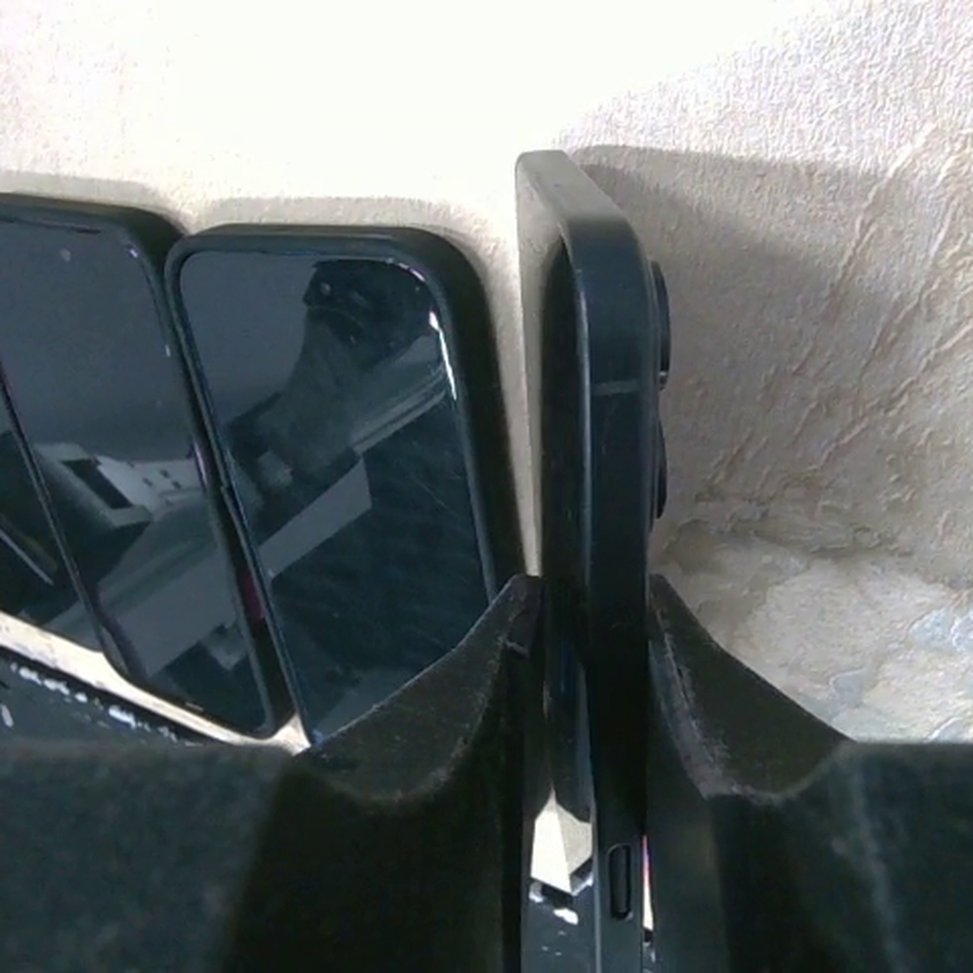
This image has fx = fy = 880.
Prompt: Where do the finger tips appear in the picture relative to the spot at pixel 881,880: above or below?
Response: above

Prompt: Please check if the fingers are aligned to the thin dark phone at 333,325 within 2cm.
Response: no

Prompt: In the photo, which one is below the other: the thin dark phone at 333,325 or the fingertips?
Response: the fingertips

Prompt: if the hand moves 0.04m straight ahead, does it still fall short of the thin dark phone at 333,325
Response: yes

